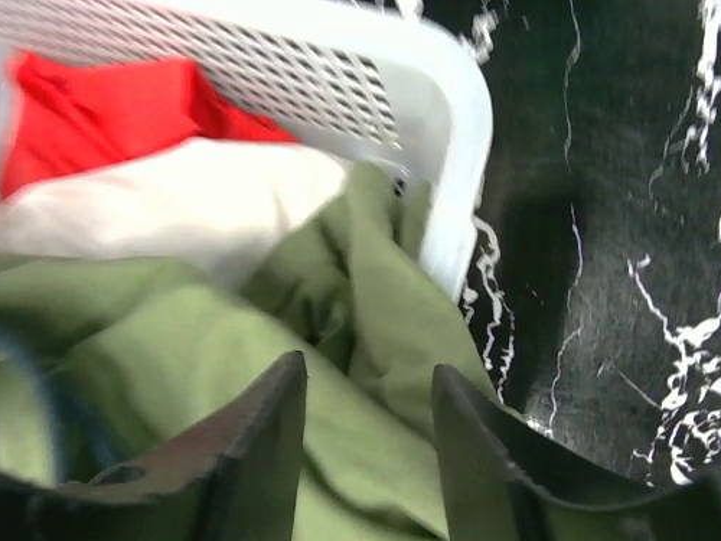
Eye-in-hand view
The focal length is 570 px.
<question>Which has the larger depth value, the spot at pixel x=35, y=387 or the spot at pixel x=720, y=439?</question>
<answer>the spot at pixel x=720, y=439</answer>
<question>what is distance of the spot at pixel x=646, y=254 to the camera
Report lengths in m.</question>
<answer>about 0.274 metres</answer>
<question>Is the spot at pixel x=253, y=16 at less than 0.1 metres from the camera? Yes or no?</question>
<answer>no</answer>
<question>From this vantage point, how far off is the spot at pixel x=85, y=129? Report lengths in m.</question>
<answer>about 0.318 metres</answer>
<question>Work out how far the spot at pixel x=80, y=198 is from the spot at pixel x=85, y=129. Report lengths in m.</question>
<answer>about 0.059 metres</answer>
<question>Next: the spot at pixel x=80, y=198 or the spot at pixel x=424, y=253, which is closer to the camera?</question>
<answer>the spot at pixel x=424, y=253</answer>
